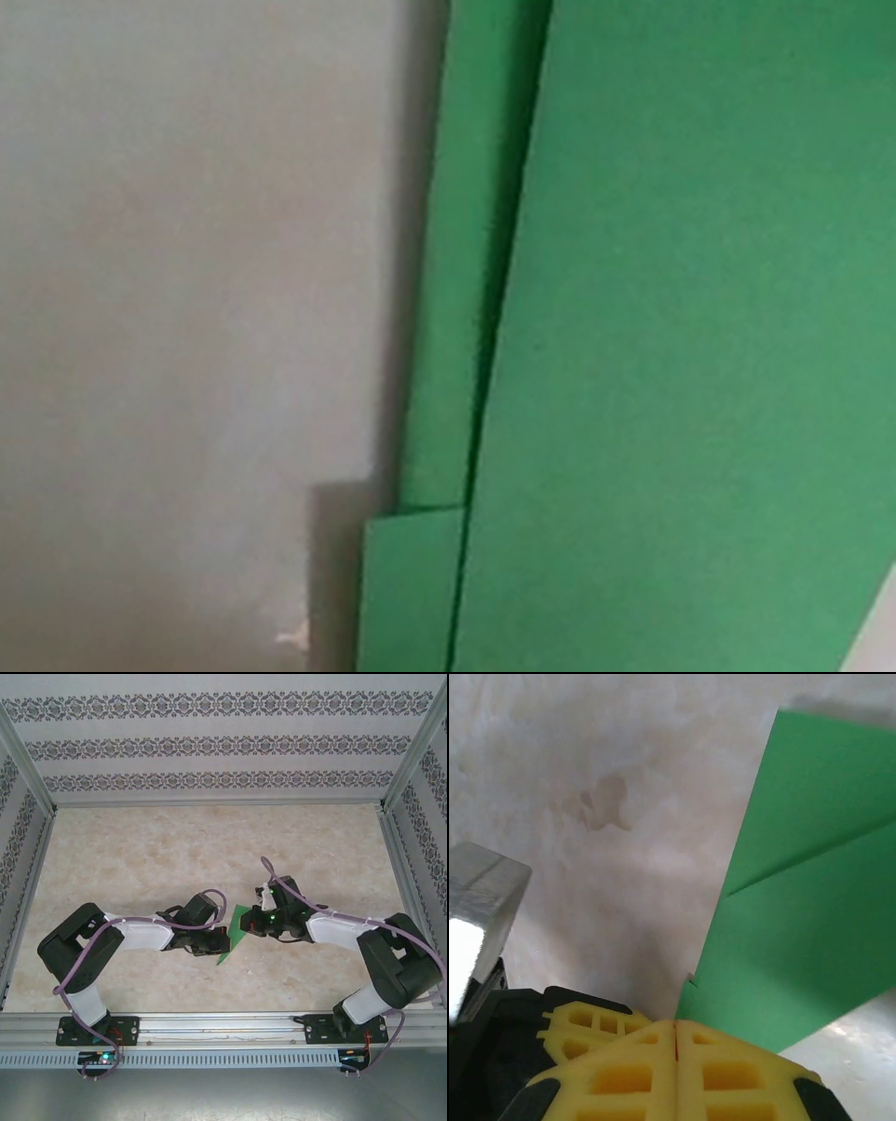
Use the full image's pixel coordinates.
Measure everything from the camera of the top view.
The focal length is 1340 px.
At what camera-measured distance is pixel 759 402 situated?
3.42 inches

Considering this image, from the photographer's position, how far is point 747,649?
0.091m

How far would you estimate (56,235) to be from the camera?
0.215ft

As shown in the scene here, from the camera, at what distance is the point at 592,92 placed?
76 millimetres

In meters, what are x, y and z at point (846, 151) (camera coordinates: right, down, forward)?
(0.026, -0.012, 0.087)

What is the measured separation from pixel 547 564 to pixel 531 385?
0.037ft

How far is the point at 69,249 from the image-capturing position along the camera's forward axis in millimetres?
66

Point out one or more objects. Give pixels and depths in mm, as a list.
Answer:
- folded green paper (816, 282): 88 mm

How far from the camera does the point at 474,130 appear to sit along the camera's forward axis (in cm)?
7.5

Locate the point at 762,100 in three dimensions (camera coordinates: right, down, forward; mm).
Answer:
(19, -14, 82)

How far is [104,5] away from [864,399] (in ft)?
0.185

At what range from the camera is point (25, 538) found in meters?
0.066

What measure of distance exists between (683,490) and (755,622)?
0.014 meters

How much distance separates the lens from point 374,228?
2.95 inches

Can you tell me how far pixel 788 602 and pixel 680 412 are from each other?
1.9 centimetres
